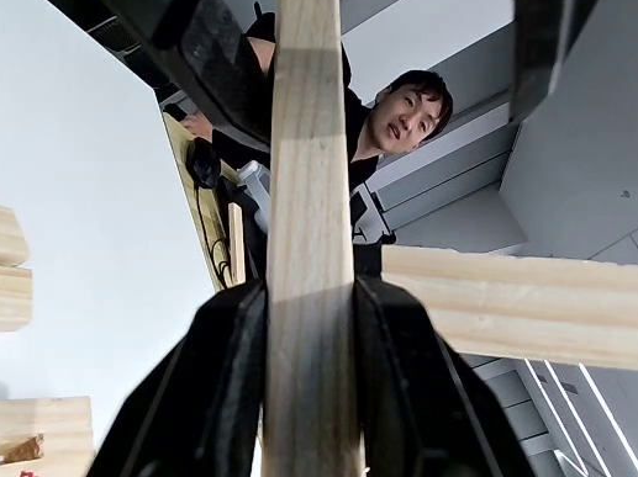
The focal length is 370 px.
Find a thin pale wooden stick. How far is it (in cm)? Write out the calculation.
Position in the image: (609, 314)
Edges: (540, 359), (548, 259)
Apparent size = sqrt((548 - 540)^2 + (359 - 259)^2) = 100 px
Actual size ≈ 3.2 cm
Depth = focal length * actual size / apparent size = 370 * 3.2 / 100 = 11.8 cm
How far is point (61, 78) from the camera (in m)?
0.391
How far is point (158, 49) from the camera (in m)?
0.090
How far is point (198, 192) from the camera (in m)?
0.586
